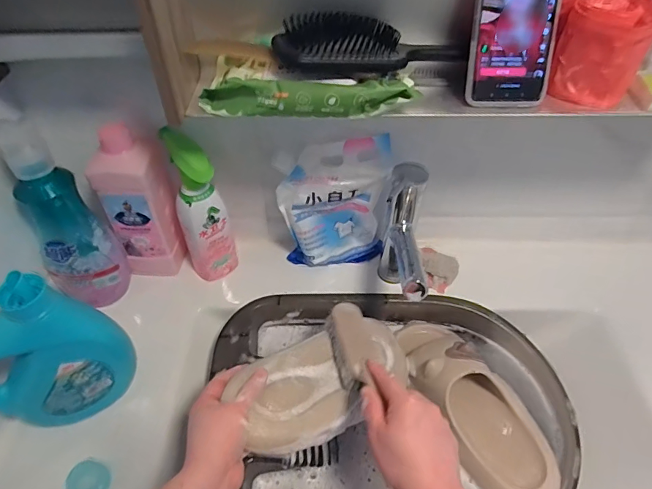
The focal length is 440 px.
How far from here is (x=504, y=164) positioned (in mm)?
766

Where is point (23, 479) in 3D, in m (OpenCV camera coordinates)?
(-0.350, 0.272, 0.500)

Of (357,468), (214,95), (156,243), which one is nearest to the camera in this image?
(214,95)

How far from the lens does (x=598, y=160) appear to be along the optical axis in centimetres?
68.8

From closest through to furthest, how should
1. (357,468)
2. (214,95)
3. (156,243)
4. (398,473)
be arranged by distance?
(398,473)
(214,95)
(357,468)
(156,243)

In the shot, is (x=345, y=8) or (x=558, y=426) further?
(x=558, y=426)

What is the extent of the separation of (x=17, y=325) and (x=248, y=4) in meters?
0.403

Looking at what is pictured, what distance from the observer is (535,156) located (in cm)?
74.0

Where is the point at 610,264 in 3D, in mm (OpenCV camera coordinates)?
(481, 34, 747)

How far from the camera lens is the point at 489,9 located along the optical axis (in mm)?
432

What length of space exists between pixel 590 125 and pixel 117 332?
0.734 m

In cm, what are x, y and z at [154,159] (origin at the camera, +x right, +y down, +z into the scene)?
(-23.1, -11.4, 58.3)

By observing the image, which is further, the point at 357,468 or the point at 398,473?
the point at 357,468

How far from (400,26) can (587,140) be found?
38.8 centimetres

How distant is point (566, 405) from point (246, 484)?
42.4 cm

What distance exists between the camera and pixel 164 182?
625mm

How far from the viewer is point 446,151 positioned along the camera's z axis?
785 millimetres

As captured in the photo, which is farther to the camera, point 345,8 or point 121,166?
point 121,166

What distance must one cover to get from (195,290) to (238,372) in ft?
0.726

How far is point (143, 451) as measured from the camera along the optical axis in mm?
547

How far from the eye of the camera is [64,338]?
448mm

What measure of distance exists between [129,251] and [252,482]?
14.34 inches

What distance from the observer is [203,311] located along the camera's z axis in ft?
2.158
